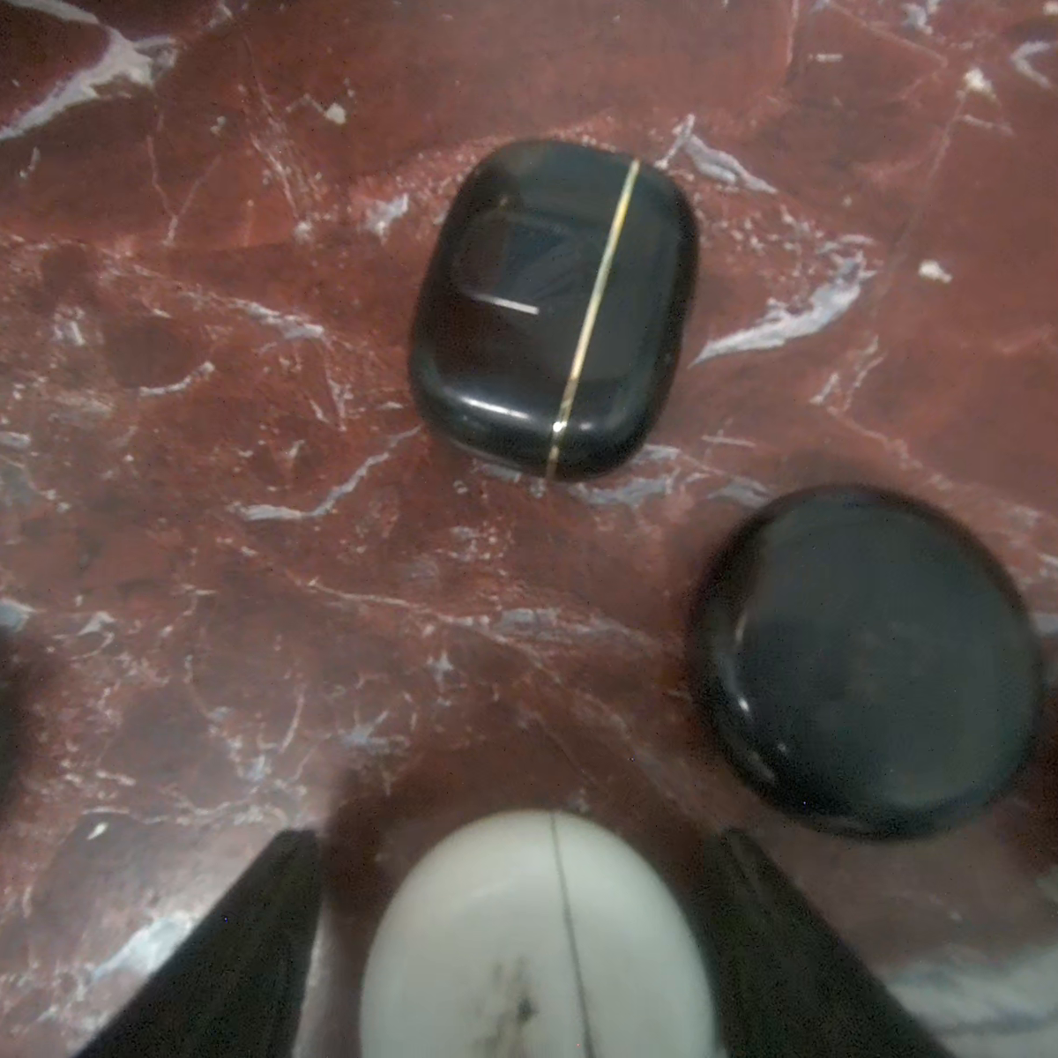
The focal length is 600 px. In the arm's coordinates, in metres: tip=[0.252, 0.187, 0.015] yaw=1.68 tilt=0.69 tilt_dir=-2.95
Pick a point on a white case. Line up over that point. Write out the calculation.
White case: at (540, 945)
Spot straight below the gripper: (508, 860)
Gap right in the image ≈ 0.006 m
Gap up in the image ≈ -0.005 m
Image right, in the arm's axes = (cos(yaw), sin(yaw)) = (cos(1.68), sin(1.68)) = (-0.109, 0.994)
Image up, in the arm's axes = (-sin(yaw), cos(yaw)) = (-0.994, -0.109)
Move = gap right × image right + gap up × image up = 0.006 × (-0.109, 0.994) + (-0.005) × (-0.994, -0.109) = (0.004, 0.007) m
Target = tip + move = (0.252, 0.187) + (0.004, 0.007) = (0.256, 0.194) m
Length of the move = √(0.004² + 0.007²) = 0.008 m
Already lined up (within 0.02 m)? 0.008 < 0.02, so yes
